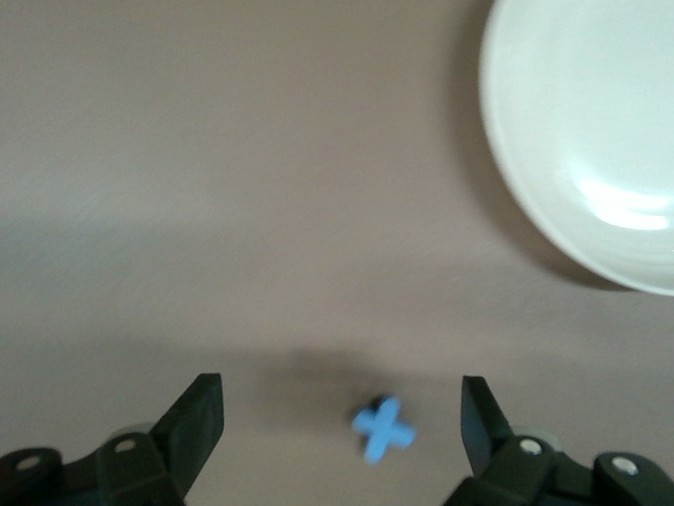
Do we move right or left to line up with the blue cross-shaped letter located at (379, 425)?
Right
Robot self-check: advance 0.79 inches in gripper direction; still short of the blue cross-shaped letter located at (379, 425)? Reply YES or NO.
YES
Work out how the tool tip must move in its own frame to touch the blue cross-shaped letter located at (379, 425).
Right by 0.6 inches, down by 1.2 inches, forward by 1.7 inches
